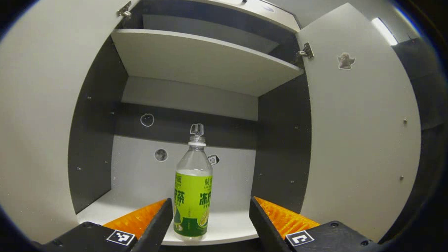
Prompt: What's farther from the viewpoint: the bottle near (193,195) or the point at (168,155)? Format: JSON
Response: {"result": "point at (168,155)"}

Prompt: Give me the depth of the point at (174,110). In centimeters, please. Format: JSON
Response: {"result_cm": 46.6}

Prompt: camera to the point at (335,177) distance pls
In centimeters, please. Format: JSON
Response: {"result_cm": 23.1}

